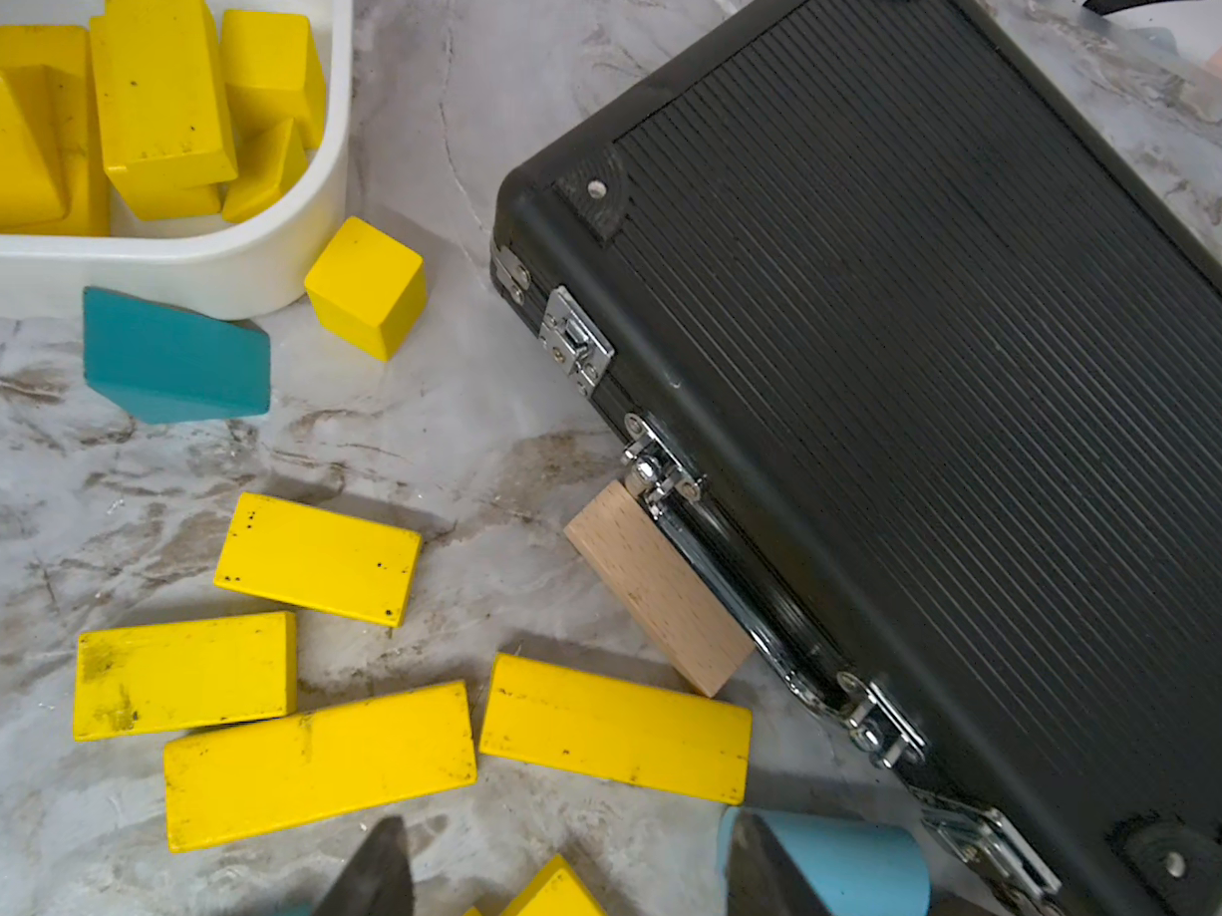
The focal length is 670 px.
Query: I need the length of the yellow building block at [256, 779]. (Unit: centimeters)
Result: roughly 9.1 cm
Query: What distance is the yellow building block at [256, 779] from the camera at? (Unit: centimeters)
Result: roughly 20.4 cm
